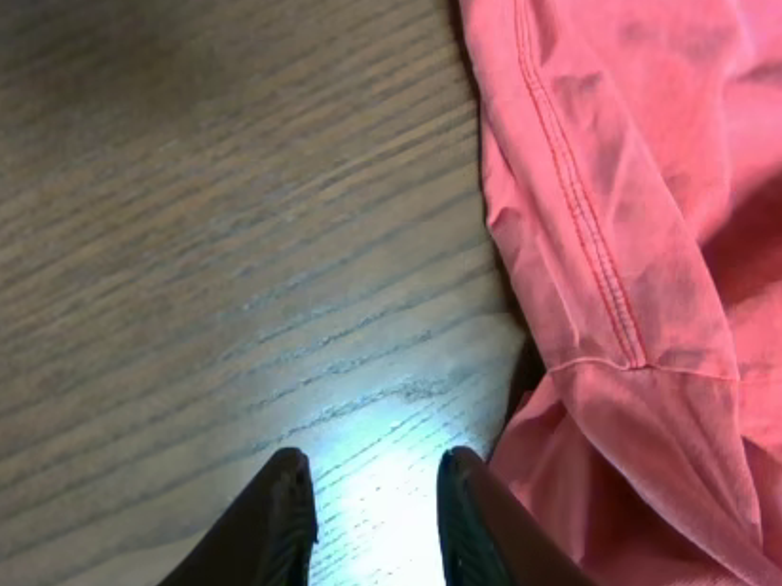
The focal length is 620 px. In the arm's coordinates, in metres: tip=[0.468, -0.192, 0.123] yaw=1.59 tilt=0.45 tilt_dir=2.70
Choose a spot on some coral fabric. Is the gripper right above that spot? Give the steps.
Coral fabric: pixel (727, 59)
Where the gripper would land: (298, 336)
Offset right in the image ≈ 0.166 m
Offset up in the image ≈ 0.106 m
Image right, in the arm's axes = (cos(yaw), sin(yaw)) = (cos(1.59), sin(1.59)) = (-0.019, 1.000)
Image up, in the arm's axes = (-sin(yaw), cos(yaw)) = (-1.000, -0.019)
Move = offset right × image right + offset up × image up = 0.166 × (-0.019, 1.000) + 0.106 × (-1.000, -0.019) = (-0.109, 0.164) m
Target = tip + move = (0.468, -0.192) + (-0.109, 0.164) = (0.359, -0.028) m
Length of the move = √((-0.109)² + 0.164²) = 0.197 m
Lined up (within 0.02 m)? 0.197 ≥ 0.02, so no
